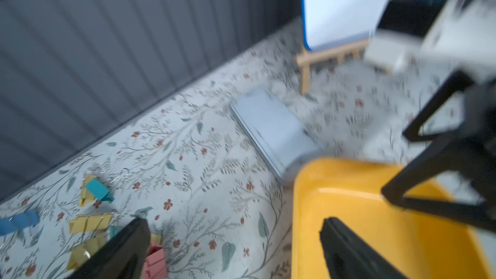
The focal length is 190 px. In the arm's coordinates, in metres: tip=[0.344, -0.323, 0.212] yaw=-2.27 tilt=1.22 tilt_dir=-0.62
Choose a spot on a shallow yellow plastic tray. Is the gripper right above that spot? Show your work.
Shallow yellow plastic tray: pixel (432, 247)
Spot straight below the gripper: (265, 274)
Gap right in the image ≈ 0.194 m
Gap up in the image ≈ 0.018 m
Image right, in the arm's axes = (cos(yaw), sin(yaw)) = (cos(-2.27), sin(-2.27)) = (-0.644, -0.765)
Image up, in the arm's axes = (-sin(yaw), cos(yaw)) = (0.765, -0.644)
Move = gap right * image right + gap up * image up = 0.194 * (-0.644, -0.765) + 0.018 * (0.765, -0.644) = (-0.111, -0.160) m
Goal = tip + move = (0.344, -0.323) + (-0.111, -0.160) = (0.233, -0.483) m
Length of the move = sqrt((-0.111)^2 + (-0.160)^2) = 0.195 m
Lined up (within 0.02 m)? 0.195 >= 0.02, so no
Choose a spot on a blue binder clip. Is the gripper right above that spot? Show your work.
Blue binder clip: pixel (95, 186)
Spot straight below the gripper: (265, 274)
Gap right in the image ≈ -0.288 m
Gap up in the image ≈ 0.122 m
Image right, in the arm's axes = (cos(yaw), sin(yaw)) = (cos(-2.27), sin(-2.27)) = (-0.644, -0.765)
Image up, in the arm's axes = (-sin(yaw), cos(yaw)) = (0.765, -0.644)
Move = gap right * image right + gap up * image up = -0.288 * (-0.644, -0.765) + 0.122 * (0.765, -0.644) = (0.279, 0.142) m
Goal = tip + move = (0.344, -0.323) + (0.279, 0.142) = (0.623, -0.181) m
Length of the move = sqrt(0.279^2 + 0.142^2) = 0.313 m
Lined up (within 0.02 m)? 0.313 >= 0.02, so no
